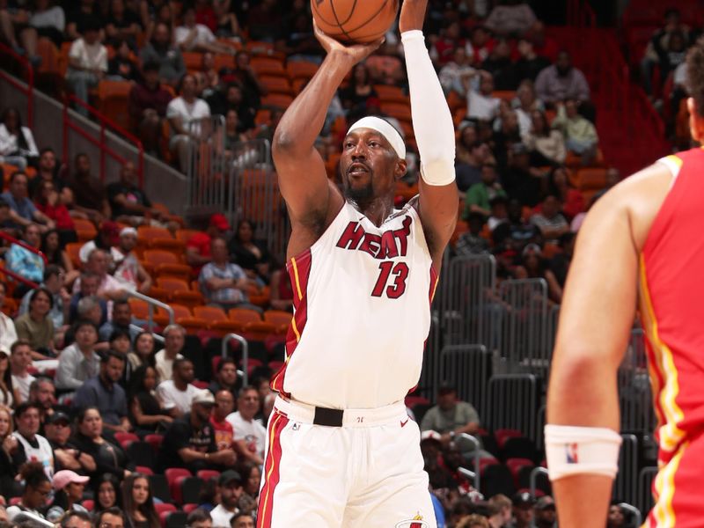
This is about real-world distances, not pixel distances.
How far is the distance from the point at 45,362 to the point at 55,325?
904 millimetres

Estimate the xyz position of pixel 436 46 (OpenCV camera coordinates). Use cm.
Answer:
(139, -359, 2166)

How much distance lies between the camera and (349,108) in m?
19.2

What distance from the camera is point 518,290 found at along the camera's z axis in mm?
15367

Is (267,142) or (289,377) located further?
(267,142)

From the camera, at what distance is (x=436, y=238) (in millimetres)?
5516

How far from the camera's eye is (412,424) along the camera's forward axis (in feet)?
17.5

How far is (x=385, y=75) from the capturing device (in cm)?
2039

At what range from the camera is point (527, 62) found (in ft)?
71.2

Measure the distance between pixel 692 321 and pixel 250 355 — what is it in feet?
40.8

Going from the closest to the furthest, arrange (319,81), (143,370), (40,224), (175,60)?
(319,81)
(143,370)
(40,224)
(175,60)

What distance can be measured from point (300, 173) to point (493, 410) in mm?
10709

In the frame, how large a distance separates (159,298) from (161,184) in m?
2.94

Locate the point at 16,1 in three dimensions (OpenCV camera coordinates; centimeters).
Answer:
(-491, -384, 1920)

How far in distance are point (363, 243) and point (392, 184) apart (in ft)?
1.43

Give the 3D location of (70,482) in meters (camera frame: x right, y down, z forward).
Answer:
(-2.16, 1.68, 10.09)

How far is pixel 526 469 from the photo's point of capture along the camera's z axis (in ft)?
45.2

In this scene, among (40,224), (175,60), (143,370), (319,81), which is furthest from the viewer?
(175,60)

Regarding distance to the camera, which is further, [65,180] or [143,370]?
[65,180]

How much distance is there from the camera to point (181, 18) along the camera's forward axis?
20.3m

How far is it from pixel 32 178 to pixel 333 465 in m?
11.1

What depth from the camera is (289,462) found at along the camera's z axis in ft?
16.4

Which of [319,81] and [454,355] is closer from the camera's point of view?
[319,81]
